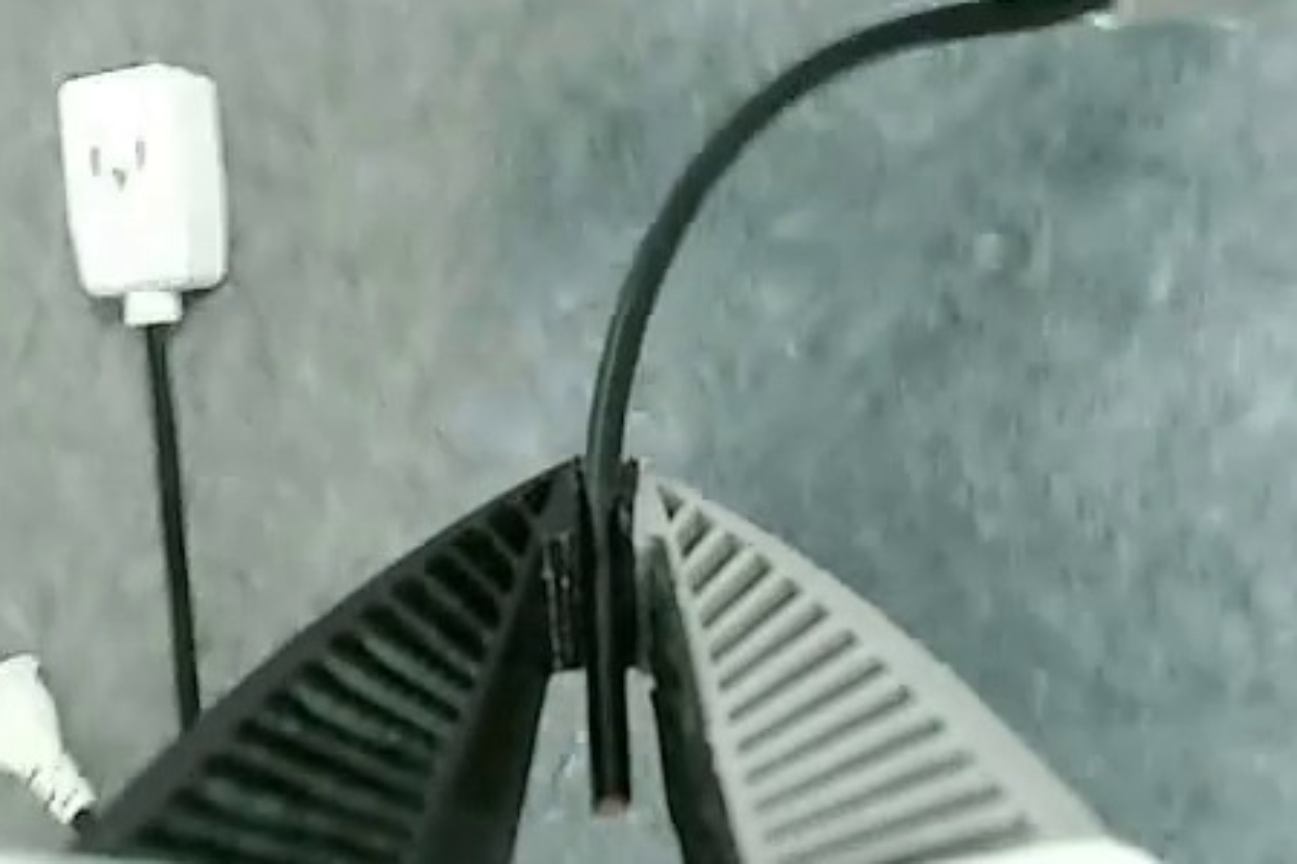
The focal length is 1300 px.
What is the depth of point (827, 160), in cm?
25.7
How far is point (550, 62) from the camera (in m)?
0.28
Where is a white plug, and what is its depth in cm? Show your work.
Position in the image: (140, 128)
Edge pixels: (133, 68), (157, 321)
Size in pixels = √((157 - 133)² + (321 - 68)²) = 254 px
True size ≈ 5.5 cm
Depth = focal length · true size / size in pixels = 1300 · 5.5 / 254 = 28.1 cm
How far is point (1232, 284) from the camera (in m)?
0.24
